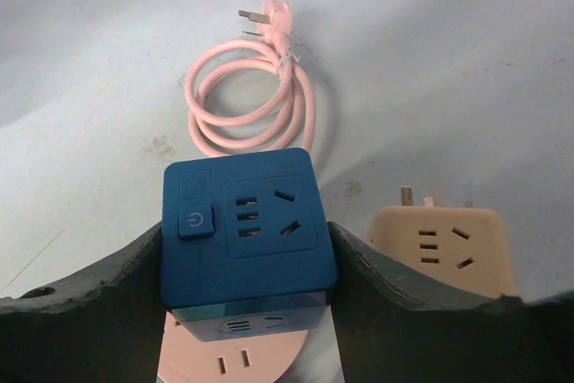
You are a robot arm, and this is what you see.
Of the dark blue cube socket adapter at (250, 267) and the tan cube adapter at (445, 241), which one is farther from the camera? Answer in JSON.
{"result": "tan cube adapter"}

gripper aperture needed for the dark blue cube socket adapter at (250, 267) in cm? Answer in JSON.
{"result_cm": 5.7}

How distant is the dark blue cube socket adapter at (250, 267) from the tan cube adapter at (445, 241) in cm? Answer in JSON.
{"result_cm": 9.8}

